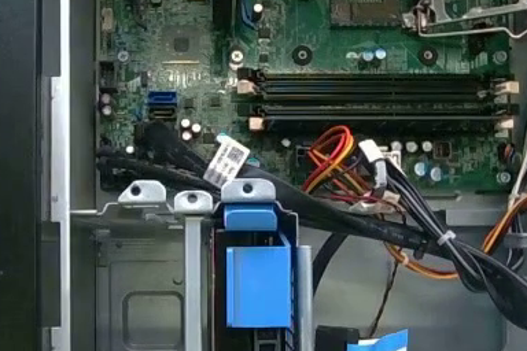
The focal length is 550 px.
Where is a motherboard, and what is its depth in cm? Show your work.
Location: (255, 14)
Opposite edges: (99, 43), (508, 43)
Span in pixels = 508 - 99 = 409 px
Physical span ≈ 24.2 cm
Depth = focal length * physical span / span in pixels = 550 * 24.2 / 409 = 32.5 cm
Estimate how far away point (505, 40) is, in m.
0.320
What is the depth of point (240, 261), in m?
0.177
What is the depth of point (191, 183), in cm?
25.5
